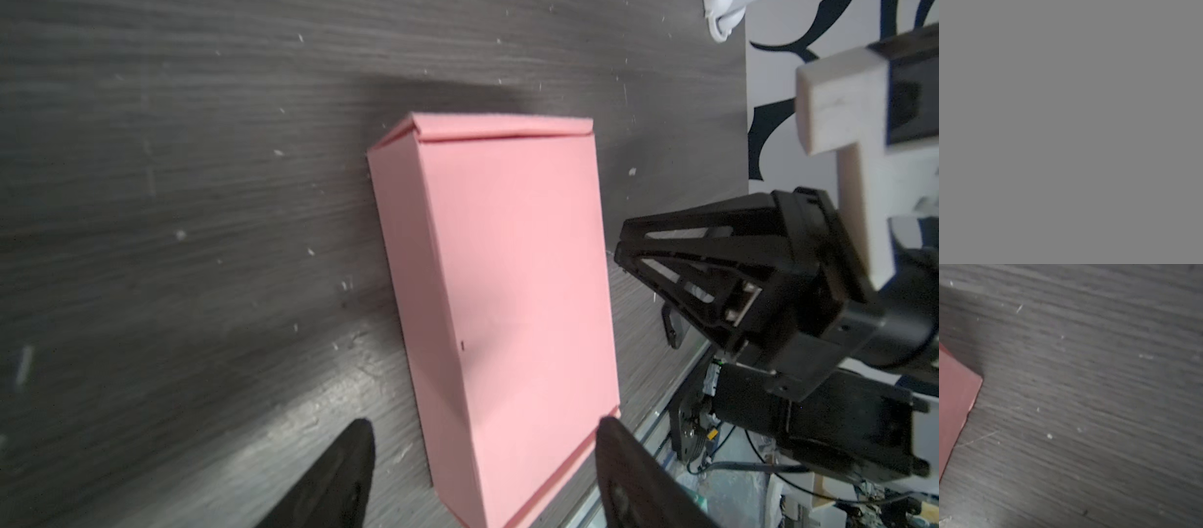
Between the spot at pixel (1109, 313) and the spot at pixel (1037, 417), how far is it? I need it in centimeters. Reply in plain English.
The spot at pixel (1037, 417) and the spot at pixel (1109, 313) sit about 4.7 cm from each other.
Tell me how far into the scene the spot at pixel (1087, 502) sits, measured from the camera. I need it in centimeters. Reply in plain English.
The distance from the camera to the spot at pixel (1087, 502) comes out to 11.3 cm.
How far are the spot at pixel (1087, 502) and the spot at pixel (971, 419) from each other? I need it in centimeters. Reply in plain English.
distance from the spot at pixel (1087, 502) to the spot at pixel (971, 419) is roughly 5.7 cm
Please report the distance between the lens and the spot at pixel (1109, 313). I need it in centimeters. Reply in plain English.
In camera coordinates, the spot at pixel (1109, 313) has a depth of 12.3 cm.
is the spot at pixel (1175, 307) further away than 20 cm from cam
No
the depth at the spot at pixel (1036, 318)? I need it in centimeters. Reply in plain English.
The camera is separated from the spot at pixel (1036, 318) by 12.2 cm.
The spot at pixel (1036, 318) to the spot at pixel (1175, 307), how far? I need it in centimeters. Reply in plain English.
In the real scene, the spot at pixel (1036, 318) and the spot at pixel (1175, 307) are separated by 5.1 cm, point to point.
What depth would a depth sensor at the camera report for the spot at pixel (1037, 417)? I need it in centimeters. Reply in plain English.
The distance between the lens and the spot at pixel (1037, 417) is 11.7 cm.
